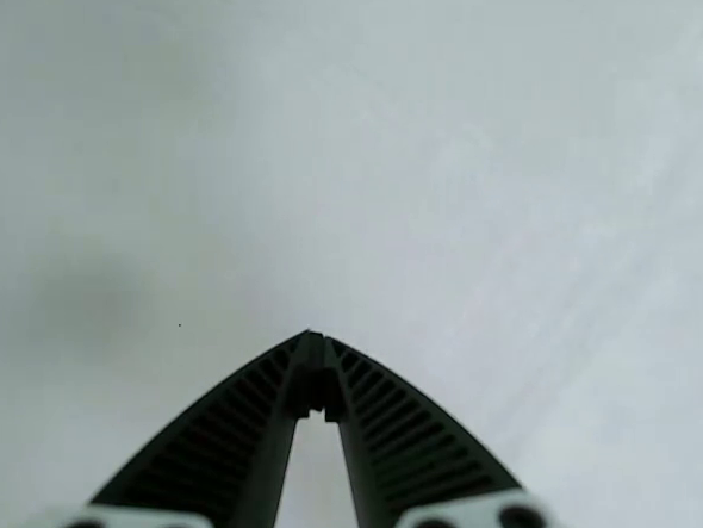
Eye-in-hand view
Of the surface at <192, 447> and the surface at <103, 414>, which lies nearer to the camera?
the surface at <192, 447>
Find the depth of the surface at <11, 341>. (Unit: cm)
22 centimeters
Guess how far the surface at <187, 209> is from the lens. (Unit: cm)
20 centimeters
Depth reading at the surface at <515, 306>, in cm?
21 centimeters
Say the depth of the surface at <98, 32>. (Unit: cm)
19 centimeters
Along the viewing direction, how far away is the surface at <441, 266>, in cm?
20 centimeters
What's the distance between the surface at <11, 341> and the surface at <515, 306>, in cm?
20 centimeters
